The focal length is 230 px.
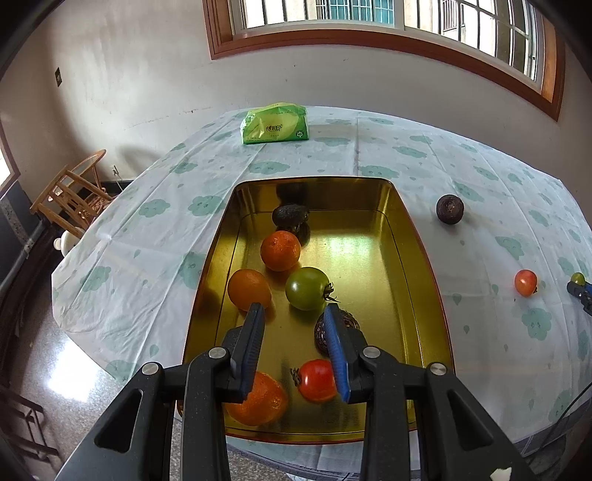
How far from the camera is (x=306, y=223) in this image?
0.26 meters

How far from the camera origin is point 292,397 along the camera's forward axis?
5.79 inches

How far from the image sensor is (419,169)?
1.103 ft

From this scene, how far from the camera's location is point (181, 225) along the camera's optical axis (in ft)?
0.92

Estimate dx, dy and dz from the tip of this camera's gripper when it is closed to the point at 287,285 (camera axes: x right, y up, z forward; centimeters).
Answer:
(-0.6, 0.7, 5.4)

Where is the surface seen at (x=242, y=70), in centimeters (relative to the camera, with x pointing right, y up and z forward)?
(-21.8, 76.0, 71.5)

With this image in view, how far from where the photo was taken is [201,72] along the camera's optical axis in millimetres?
741

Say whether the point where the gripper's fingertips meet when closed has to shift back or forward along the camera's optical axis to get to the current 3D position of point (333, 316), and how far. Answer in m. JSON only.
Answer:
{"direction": "back", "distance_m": 0.028}

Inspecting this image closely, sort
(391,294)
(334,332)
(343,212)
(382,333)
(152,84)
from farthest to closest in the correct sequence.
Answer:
(152,84)
(343,212)
(391,294)
(382,333)
(334,332)

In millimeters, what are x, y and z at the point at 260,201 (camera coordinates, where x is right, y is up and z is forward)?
(-40, 58, 259)

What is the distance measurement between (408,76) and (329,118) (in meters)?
0.43

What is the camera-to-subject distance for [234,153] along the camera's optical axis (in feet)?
1.33

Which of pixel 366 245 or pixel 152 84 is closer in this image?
pixel 366 245

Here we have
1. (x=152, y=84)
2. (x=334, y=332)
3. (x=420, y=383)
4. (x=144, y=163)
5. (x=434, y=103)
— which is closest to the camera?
(x=420, y=383)

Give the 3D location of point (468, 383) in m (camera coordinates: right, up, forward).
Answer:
(0.152, -0.115, 0.129)

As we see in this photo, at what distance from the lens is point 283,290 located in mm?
209

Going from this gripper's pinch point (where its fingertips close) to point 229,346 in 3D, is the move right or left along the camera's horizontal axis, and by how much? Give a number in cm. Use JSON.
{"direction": "left", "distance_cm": 2.6}

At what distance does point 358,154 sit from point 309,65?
1.967ft

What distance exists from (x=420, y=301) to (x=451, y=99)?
86.1 centimetres

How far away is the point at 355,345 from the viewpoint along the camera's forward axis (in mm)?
82

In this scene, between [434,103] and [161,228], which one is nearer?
[161,228]

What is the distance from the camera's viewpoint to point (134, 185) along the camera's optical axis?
0.38m

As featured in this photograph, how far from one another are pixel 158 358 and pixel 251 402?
0.11m

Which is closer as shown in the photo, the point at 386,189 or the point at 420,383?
the point at 420,383

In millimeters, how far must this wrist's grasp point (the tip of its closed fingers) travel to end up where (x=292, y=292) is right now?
48

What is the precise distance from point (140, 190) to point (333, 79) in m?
0.76

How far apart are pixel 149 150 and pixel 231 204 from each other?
4.819 ft
